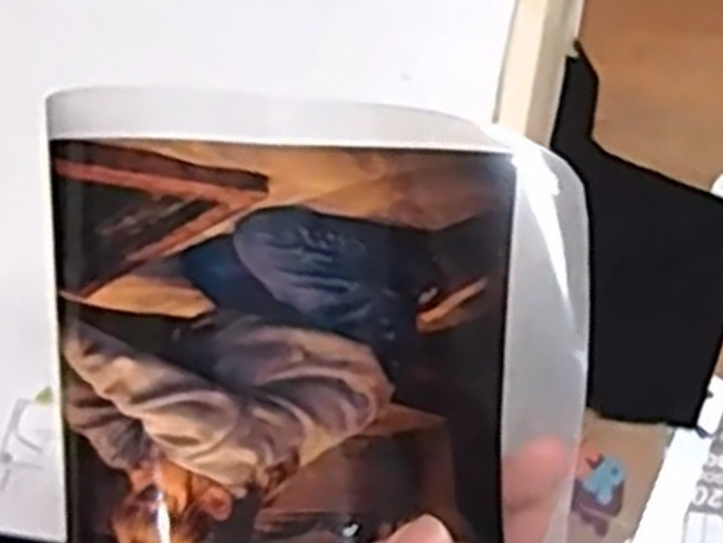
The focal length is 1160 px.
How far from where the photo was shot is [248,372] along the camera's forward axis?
271 mm

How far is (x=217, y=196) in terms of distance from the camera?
0.880 ft

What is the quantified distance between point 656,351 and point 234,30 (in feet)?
1.156

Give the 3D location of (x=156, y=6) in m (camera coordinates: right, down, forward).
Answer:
(-0.121, -0.159, 0.748)

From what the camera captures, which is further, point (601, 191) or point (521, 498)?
point (601, 191)

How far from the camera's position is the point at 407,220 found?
26.7 centimetres

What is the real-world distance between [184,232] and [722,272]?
0.623 m

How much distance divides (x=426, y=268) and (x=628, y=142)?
2.089 feet

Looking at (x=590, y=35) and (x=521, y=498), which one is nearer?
(x=521, y=498)

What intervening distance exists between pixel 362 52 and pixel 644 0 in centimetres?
30.2

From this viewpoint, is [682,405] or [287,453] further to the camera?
[682,405]

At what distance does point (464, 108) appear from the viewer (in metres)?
0.705

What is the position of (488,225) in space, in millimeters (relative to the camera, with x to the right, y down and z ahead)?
(28, -10, 257)

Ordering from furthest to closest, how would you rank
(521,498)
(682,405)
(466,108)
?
1. (682,405)
2. (466,108)
3. (521,498)

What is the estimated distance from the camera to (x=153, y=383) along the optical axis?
26.9 cm

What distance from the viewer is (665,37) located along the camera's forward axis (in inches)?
35.43

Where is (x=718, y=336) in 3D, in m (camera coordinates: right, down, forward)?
(0.254, 0.045, 0.801)

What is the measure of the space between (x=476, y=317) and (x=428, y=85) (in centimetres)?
47.5

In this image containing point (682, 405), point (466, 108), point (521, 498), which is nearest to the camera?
point (521, 498)

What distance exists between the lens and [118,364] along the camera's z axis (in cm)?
27.0

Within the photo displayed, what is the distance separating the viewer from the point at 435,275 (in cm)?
26.3

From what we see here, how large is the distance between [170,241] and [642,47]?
0.702 metres

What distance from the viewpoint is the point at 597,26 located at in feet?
2.961
